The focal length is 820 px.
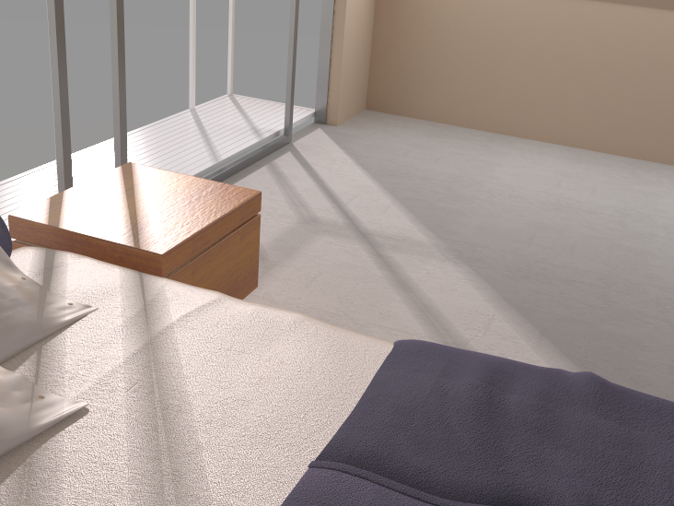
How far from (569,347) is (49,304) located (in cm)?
202

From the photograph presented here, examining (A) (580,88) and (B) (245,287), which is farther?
(A) (580,88)

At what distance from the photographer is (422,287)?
359 cm

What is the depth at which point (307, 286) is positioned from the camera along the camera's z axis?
11.6 ft

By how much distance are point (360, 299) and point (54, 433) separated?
6.34 ft

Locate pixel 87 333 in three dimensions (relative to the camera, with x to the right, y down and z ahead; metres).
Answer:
(-0.59, 0.19, 1.98)

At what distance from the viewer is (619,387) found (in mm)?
1872

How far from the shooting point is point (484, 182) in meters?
4.93

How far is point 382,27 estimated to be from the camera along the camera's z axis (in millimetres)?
5999

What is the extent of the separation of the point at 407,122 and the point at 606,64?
1469mm

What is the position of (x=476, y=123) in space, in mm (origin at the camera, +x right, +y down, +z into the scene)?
(1035, -956, 5993)

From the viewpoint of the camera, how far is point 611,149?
5.68 metres

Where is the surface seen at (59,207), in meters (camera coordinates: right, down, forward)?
(-0.89, -0.15, 2.66)

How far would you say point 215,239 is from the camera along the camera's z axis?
269 centimetres

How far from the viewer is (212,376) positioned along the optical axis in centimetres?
185

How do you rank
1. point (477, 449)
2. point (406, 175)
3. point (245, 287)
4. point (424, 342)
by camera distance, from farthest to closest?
point (406, 175) > point (245, 287) > point (424, 342) > point (477, 449)

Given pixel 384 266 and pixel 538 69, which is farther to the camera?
pixel 538 69

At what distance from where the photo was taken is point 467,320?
132 inches

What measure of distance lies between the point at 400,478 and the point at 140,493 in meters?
0.47

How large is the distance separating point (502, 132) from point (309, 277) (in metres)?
2.88

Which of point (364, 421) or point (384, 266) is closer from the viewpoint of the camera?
point (364, 421)

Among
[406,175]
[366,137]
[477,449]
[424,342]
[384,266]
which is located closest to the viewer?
[477,449]

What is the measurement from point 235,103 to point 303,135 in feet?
2.18
